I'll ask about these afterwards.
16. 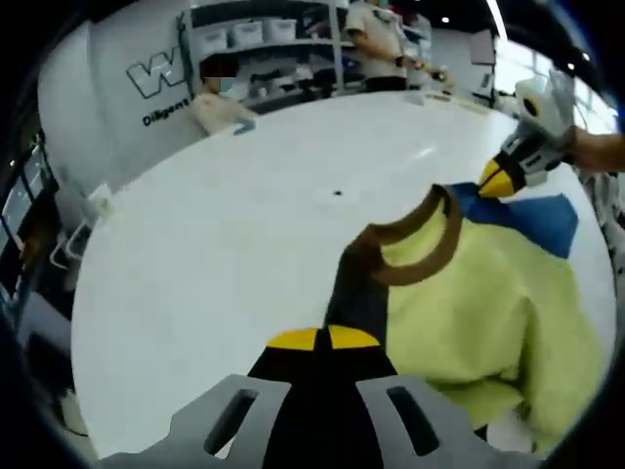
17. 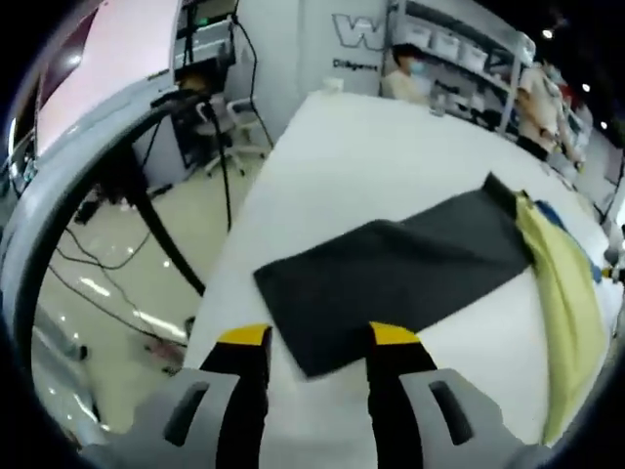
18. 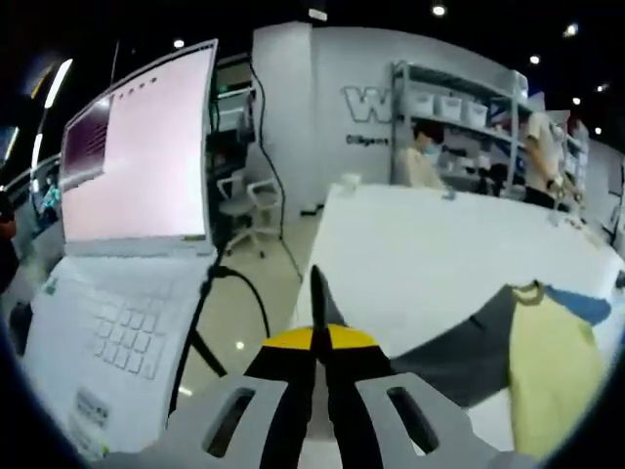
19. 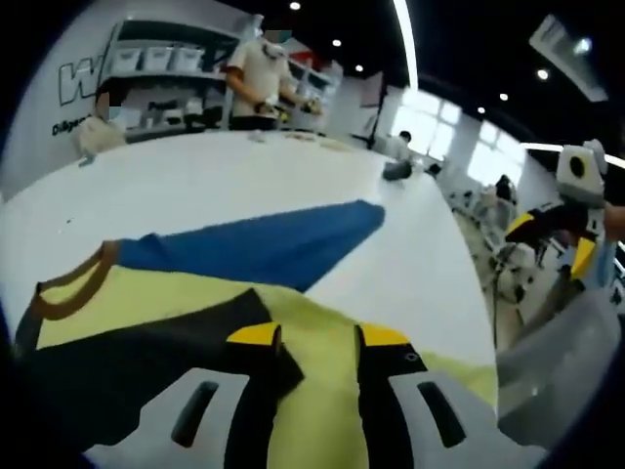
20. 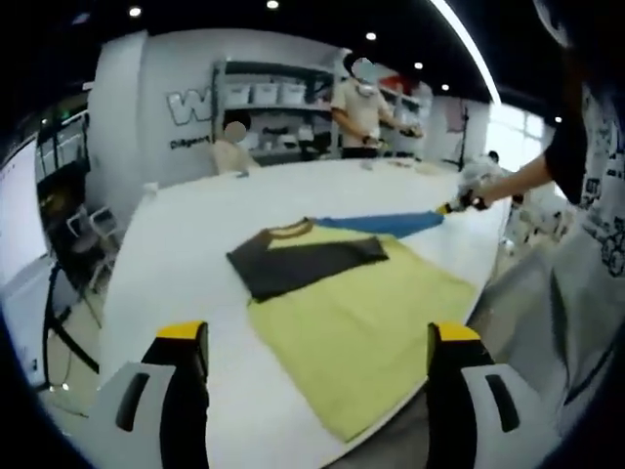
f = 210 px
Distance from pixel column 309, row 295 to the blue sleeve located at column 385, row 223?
34.5 centimetres
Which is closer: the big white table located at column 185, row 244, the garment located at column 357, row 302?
the garment
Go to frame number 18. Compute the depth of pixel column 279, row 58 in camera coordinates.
173.3 centimetres
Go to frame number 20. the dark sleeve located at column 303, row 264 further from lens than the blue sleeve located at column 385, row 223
no
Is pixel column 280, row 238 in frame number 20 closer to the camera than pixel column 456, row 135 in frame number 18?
yes
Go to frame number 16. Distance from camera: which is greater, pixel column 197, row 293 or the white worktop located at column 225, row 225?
the white worktop located at column 225, row 225
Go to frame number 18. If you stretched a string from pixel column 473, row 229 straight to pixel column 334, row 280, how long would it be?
50.5 centimetres
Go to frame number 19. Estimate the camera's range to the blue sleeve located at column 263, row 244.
23.6 centimetres
